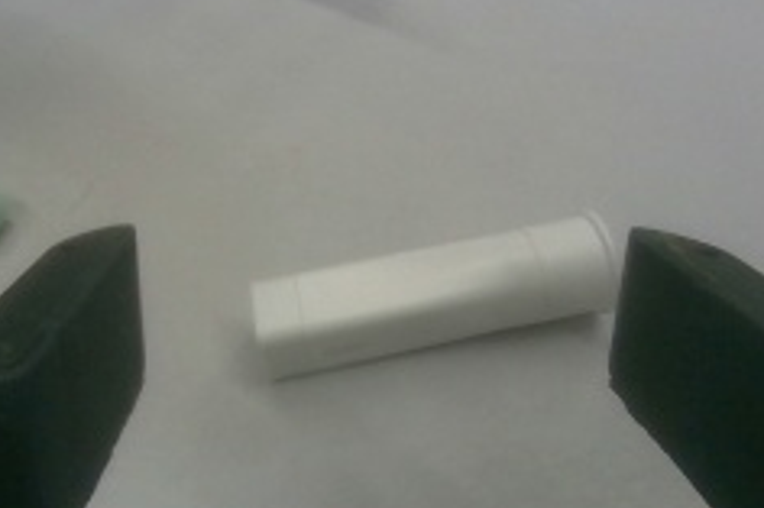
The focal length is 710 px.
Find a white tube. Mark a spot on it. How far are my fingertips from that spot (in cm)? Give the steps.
Where the fingertips would meet: pixel (368, 261), depth ≈ 11.2 cm
White tube: pixel (364, 309), depth ≈ 16.8 cm
Ahead = object depth − fingertip depth = 16.8 − 11.2 = 5.6 cm
Right of the fingertips ≈ 0.3 cm
Down from the fingertips ≈ 1.5 cm
Straight-line distance = √(ahead² + right² + down²) = √(5.6² + 0.3² + 1.5²) = 5.8 cm
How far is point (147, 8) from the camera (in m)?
0.309
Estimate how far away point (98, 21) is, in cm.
30.6
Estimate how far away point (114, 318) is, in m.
0.087
